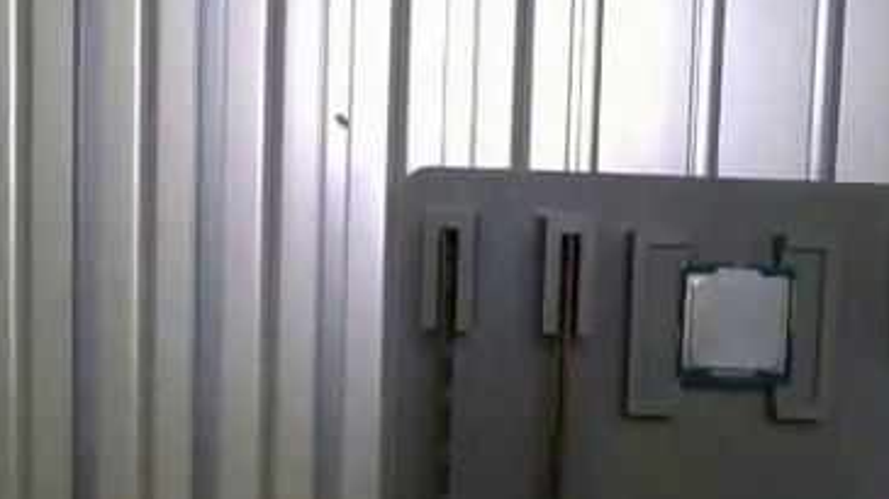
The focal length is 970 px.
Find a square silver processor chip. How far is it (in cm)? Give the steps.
Position in the image: (736, 324)
Opposite edges: (734, 382), (738, 265)
Apparent span = √((738 - 734)² + (382 - 265)²) = 117 px
Real span ≈ 3.6 cm
Distance = focal length · real span / apparent span = 970 · 3.6 / 117 = 29.8 cm
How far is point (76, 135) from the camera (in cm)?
30.6
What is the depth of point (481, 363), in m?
0.31
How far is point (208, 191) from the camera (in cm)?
30.8
